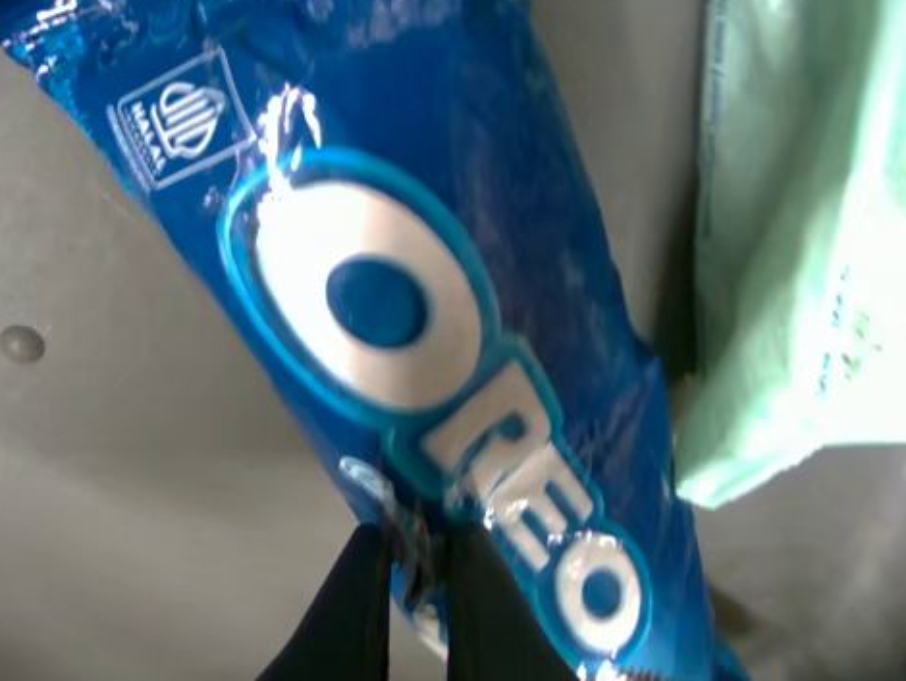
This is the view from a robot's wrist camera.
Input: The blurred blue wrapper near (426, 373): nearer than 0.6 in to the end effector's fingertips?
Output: Nope
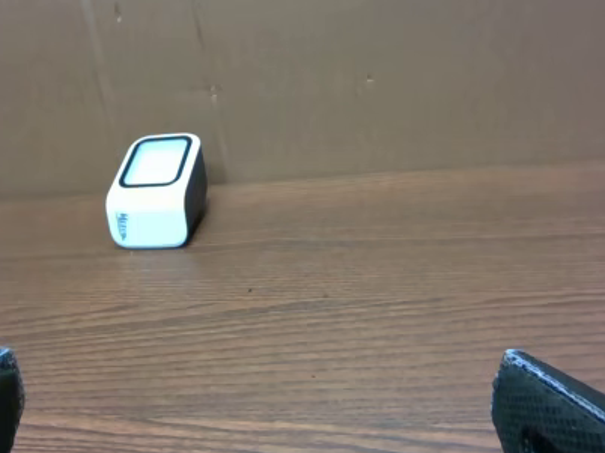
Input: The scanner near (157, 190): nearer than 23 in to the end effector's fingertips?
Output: Yep
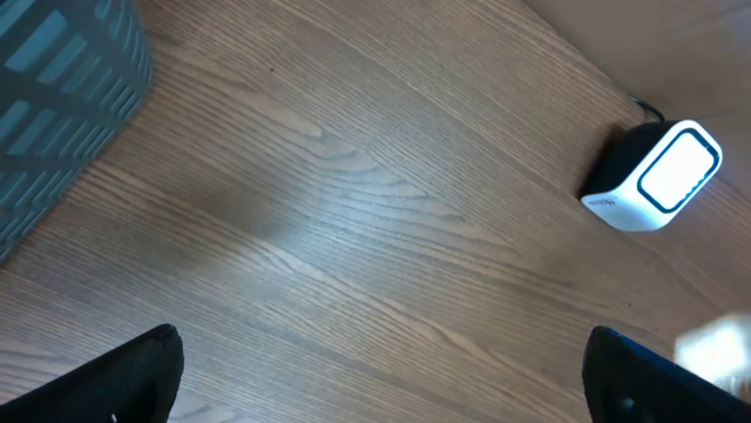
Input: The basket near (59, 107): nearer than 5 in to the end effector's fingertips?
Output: Nope
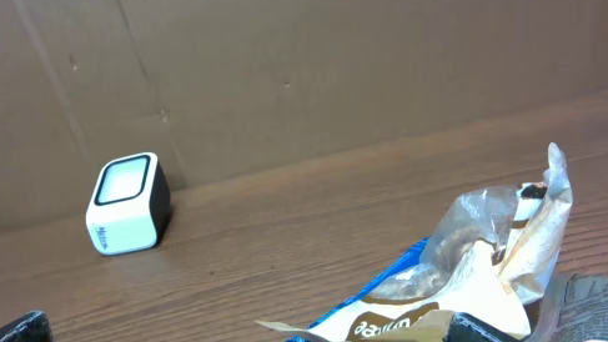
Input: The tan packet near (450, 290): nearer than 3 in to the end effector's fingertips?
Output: Nope
